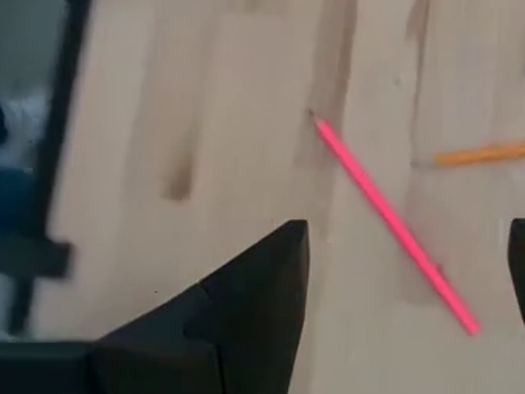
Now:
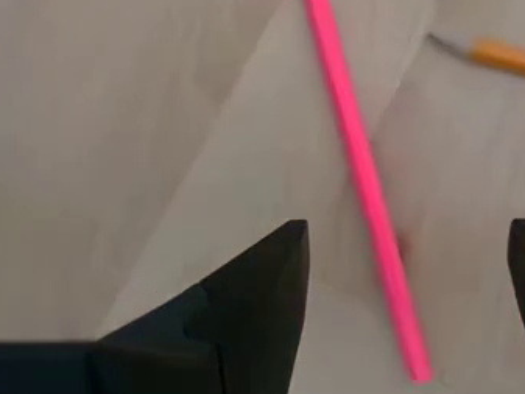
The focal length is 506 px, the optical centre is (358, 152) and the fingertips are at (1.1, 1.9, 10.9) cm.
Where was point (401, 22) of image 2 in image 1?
[396, 161]
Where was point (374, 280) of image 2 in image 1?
[433, 291]
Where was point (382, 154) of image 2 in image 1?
[413, 228]
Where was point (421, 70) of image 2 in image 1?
[417, 181]
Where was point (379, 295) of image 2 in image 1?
[438, 298]
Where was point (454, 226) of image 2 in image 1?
[464, 251]
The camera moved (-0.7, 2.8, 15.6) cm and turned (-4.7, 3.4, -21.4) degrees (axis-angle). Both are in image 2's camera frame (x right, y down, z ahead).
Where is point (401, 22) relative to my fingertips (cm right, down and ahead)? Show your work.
Same point in image 1: (396, 161)
Lens distortion: small
Corrected for the turn = (396, 161) rotated by (4.7, -3.4, 21.4) degrees = (368, 128)
Parallax in y = 128 - 22 = 106 px
Pixels from centre = 128 - 152 = -24 px
Depth = (focal length * move down - pixels from centre * move ahead) / parallax = (506 * 2.8 - (-24) * 15.6) / 106 = (1416.8 - (-374.4)) / 106 = 1791.2 / 106 = 16.9 cm
Right of the camera = (x - centre x) * depth / focal length = (401 - 358) * 16.9 / 506 = 1.4 cm
Down from the camera = (y - centre y) * depth / focal length = (22 - 152) * 16.9 / 506 = -4.3 cm
Offset = (right, down, depth) - fingertips = (1.4, -4.3, 16.9) - (1.1, 1.9, 10.9) = (0.3, -6.2, 6.0) cm
Between the fingers? no
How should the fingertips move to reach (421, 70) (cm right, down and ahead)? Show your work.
Same point in image 1: (417, 181)
Lens distortion: small
Corrected for the turn = (417, 181) rotated by (4.7, -3.4, 21.4) degrees = (380, 154)
Parallax in y = 154 - 70 = 84 px
Pixels from centre = 154 - 152 = 2 px
Depth = (focal length * move down - pixels from centre * move ahead) / parallax = (506 * 2.8 - 2 * 15.6) / 84 = (1416.8 - 31.2) / 84 = 1385.6 / 84 = 16.5 cm
Right of the camera = (x - centre x) * depth / focal length = (421 - 358) * 16.5 / 506 = 2.1 cm
Down from the camera = (y - centre y) * depth / focal length = (70 - 152) * 16.5 / 506 = -2.7 cm
Offset = (right, down, depth) - fingertips = (2.1, -2.7, 16.5) - (1.1, 1.9, 10.9) = (1.0, -4.6, 5.6) cm
Between the fingers? no
